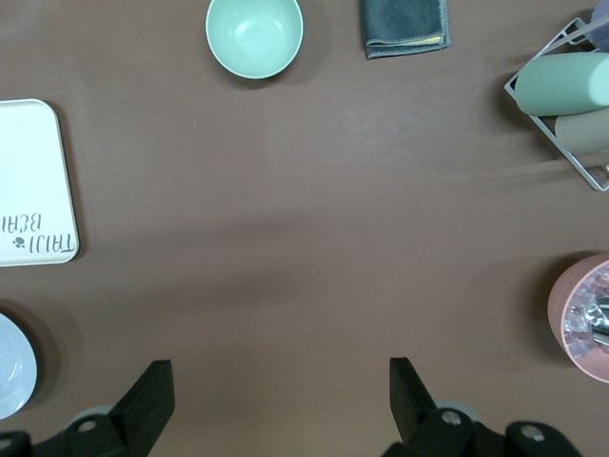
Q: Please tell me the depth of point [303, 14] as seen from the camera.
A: 544 millimeters.
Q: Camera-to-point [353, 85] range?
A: 558 millimeters.
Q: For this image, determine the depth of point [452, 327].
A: 616 millimeters.
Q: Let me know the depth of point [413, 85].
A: 554 millimeters.
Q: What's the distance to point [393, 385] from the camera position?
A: 143 millimeters.
